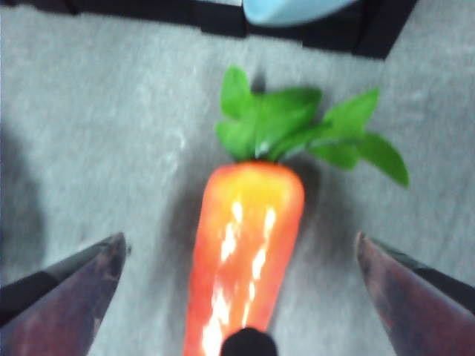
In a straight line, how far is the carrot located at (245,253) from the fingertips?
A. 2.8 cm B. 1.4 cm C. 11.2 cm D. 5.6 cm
B.

